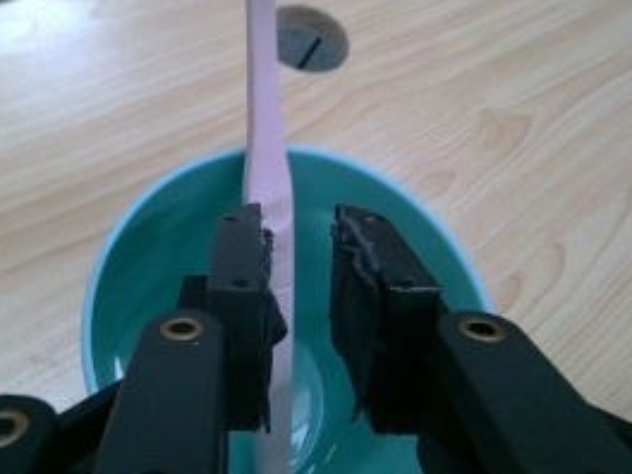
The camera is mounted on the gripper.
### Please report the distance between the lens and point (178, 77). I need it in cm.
25.7

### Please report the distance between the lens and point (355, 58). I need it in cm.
29.9

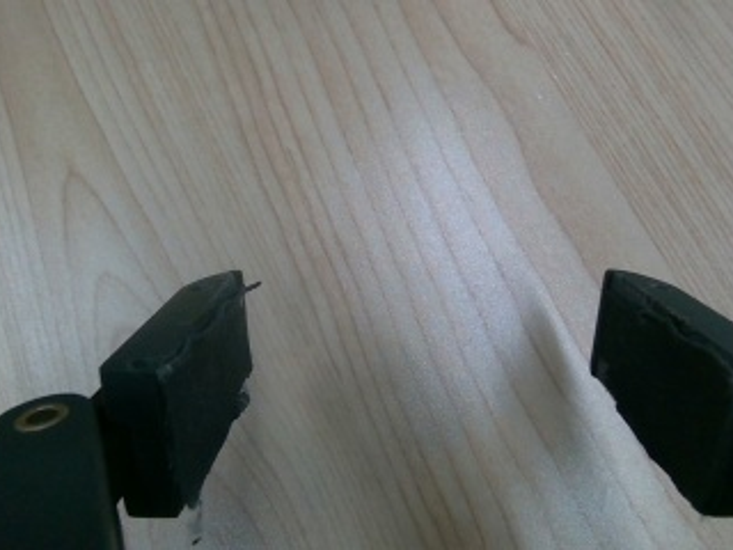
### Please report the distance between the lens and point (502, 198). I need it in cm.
13.0

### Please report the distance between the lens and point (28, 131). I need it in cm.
13.7

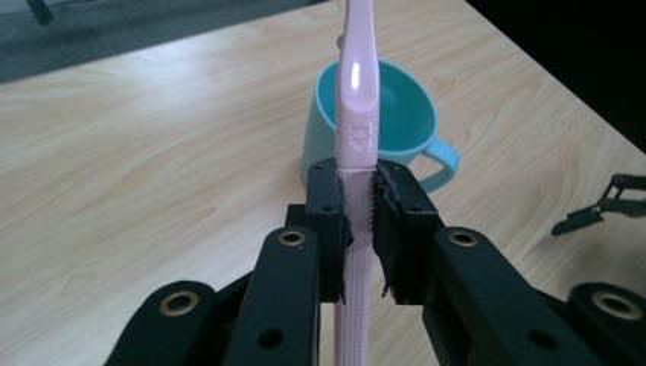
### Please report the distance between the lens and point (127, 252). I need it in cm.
23.6

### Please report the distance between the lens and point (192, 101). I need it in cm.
31.7

